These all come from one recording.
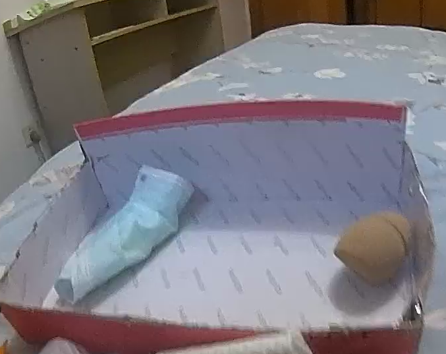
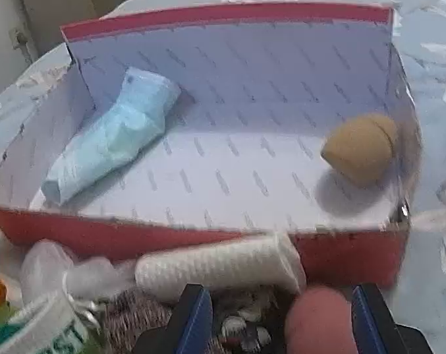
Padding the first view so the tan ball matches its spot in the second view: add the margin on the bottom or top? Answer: bottom
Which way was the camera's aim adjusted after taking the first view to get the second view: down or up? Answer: down
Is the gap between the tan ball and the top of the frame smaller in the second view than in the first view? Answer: yes
